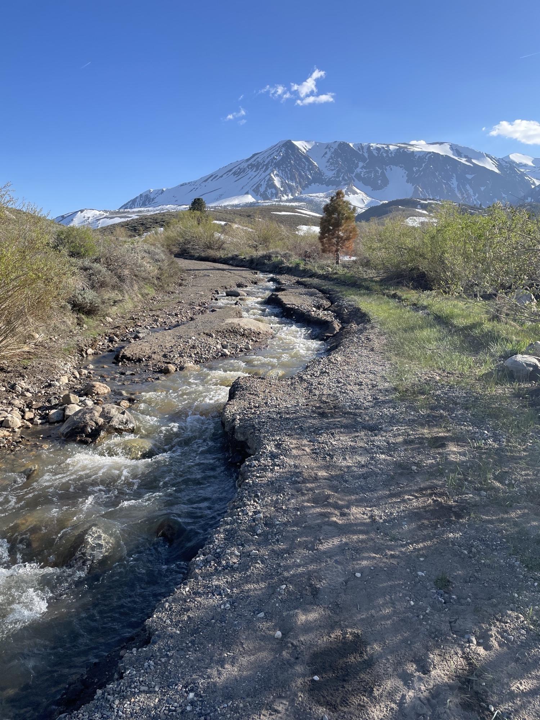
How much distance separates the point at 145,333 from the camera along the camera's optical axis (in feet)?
47.7

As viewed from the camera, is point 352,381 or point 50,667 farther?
point 352,381

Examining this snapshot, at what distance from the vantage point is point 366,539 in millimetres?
4230

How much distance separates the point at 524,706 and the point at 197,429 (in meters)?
6.25

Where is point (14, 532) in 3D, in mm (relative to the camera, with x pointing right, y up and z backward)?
(-3315, -2245, -5211)

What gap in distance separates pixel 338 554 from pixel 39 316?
9.22m

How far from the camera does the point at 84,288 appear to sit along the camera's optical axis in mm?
15031

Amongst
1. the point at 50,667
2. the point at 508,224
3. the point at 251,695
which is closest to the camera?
the point at 251,695

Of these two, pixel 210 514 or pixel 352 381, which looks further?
pixel 352 381

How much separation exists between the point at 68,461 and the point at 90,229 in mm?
14136

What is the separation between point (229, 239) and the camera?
4997cm

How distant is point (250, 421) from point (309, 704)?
4.64 meters

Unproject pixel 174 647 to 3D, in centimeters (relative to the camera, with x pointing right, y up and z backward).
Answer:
(-78, -234, -327)

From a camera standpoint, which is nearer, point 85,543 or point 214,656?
point 214,656

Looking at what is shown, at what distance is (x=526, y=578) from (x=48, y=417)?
8206 millimetres

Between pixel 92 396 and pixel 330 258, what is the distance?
3451cm

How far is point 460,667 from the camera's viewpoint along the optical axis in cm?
297

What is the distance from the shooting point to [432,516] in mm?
4484

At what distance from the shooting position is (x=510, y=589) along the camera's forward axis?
3.54 meters

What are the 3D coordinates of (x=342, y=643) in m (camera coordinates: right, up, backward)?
(0.57, -2.25, -3.19)

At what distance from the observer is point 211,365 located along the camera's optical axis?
1173cm

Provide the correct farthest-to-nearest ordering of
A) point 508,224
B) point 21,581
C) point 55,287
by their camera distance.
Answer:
point 55,287
point 508,224
point 21,581

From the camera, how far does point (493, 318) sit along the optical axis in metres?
12.2
